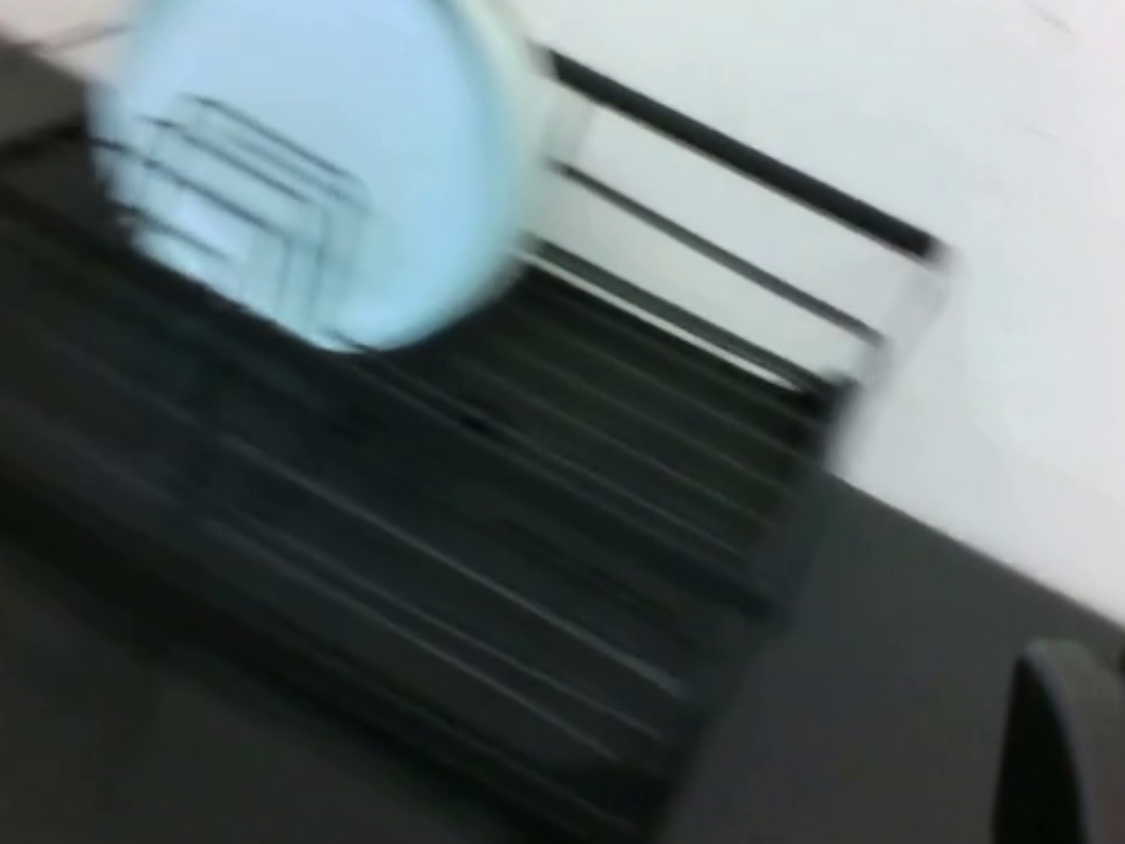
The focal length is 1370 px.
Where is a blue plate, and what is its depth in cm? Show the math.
Position in the image: (302, 107)
Endpoints: (135, 21), (520, 229)
Span in pixels = √((520 − 135)² + (229 − 21)²) = 438 px
Physical span ≈ 19.1 cm
Depth = focal length × physical span / span in pixels = 1370 × 19.1 / 438 = 59.7 cm
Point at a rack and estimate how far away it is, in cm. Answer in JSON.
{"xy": [513, 538], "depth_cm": 54.4}
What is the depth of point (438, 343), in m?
0.621
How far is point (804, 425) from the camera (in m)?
0.653
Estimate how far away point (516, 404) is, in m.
0.606
